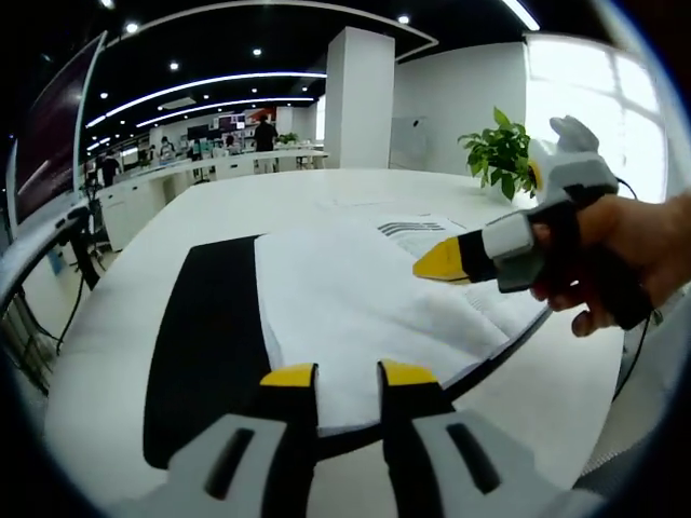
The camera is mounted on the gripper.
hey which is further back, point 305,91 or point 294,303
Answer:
Point 305,91
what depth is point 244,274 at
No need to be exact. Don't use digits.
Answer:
Twenty-five centimetres
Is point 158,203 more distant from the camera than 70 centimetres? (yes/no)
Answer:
Yes
